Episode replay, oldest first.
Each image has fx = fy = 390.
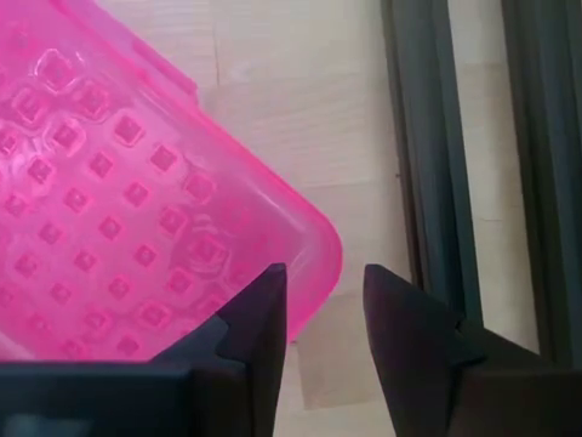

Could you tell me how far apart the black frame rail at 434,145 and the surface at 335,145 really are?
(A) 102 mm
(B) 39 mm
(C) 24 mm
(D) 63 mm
B
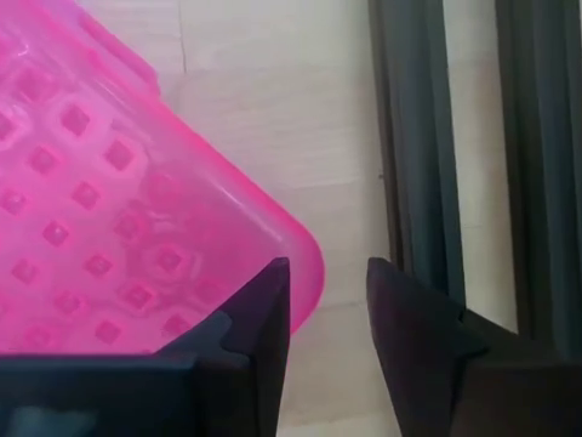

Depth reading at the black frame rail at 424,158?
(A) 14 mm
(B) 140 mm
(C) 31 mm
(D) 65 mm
B
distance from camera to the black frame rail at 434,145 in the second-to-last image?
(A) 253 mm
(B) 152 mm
B
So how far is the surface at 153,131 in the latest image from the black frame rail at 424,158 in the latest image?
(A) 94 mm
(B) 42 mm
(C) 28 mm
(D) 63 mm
A
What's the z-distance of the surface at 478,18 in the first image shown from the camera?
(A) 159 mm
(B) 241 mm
A
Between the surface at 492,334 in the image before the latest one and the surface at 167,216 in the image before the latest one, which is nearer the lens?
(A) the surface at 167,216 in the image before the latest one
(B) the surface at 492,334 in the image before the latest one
B
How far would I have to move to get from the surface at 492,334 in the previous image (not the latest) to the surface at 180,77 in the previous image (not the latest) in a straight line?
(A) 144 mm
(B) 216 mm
A
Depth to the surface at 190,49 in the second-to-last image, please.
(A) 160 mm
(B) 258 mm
A
